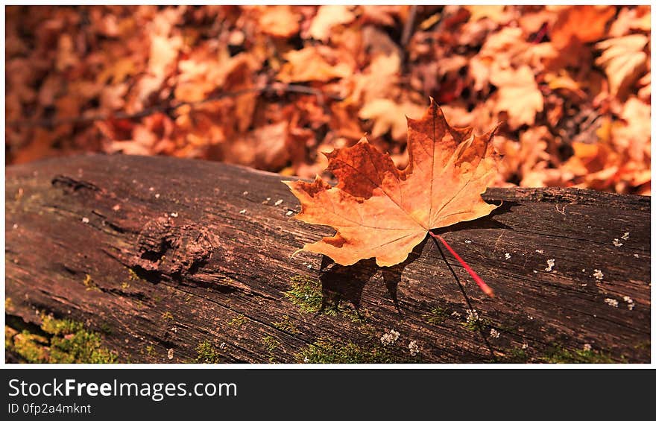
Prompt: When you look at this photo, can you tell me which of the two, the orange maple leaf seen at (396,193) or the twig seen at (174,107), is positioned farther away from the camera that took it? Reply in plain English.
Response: That would be the twig.

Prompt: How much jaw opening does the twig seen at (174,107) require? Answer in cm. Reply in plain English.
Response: Around 0.7 cm across.

